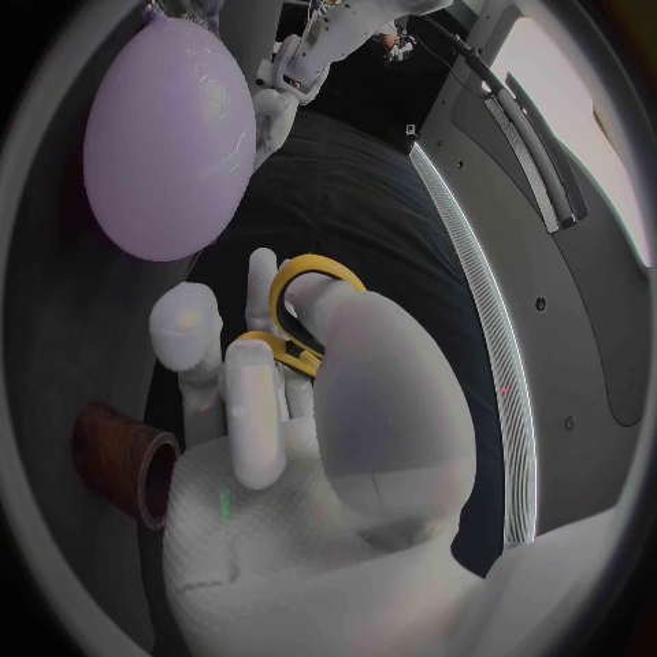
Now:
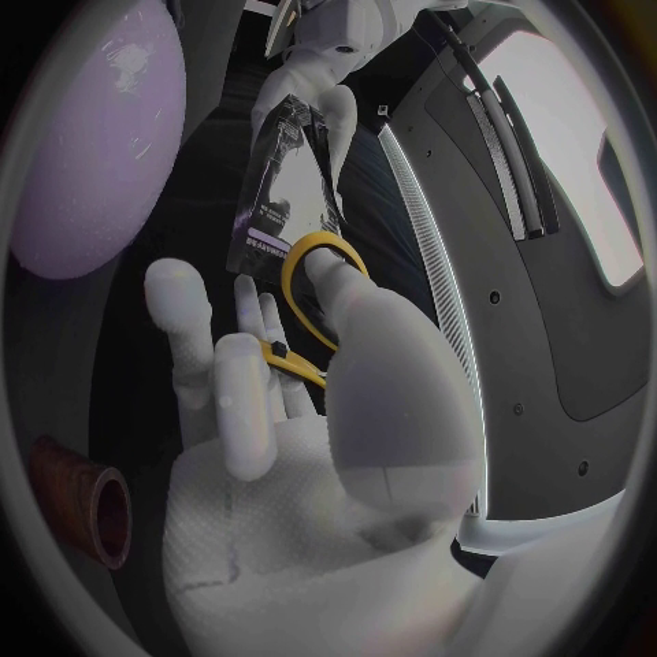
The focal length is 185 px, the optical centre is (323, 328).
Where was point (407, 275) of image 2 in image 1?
[449, 291]
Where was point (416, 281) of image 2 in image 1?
[459, 295]
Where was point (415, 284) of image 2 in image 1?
[458, 298]
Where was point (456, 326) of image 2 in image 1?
[503, 339]
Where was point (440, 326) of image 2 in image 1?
[486, 341]
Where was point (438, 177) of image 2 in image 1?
[472, 186]
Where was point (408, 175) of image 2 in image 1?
[442, 190]
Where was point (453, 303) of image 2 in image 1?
[499, 315]
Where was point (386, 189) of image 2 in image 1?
[423, 207]
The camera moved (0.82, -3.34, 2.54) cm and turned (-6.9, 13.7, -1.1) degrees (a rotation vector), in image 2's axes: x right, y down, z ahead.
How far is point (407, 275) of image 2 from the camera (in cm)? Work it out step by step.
Match in image 1: (449, 291)
Lens distortion: too large to triangulate
Depth by eye ≈ 128.4 cm
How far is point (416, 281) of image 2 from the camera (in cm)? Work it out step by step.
Match in image 1: (459, 295)
Lens distortion: too large to triangulate
Depth by eye ≈ 135.0 cm
